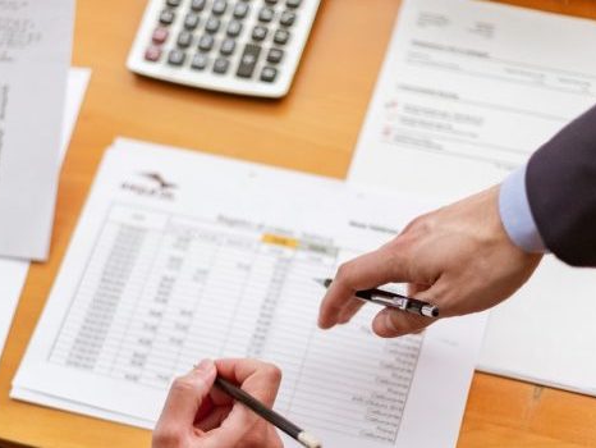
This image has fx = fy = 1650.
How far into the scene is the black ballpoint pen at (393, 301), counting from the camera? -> 853 mm
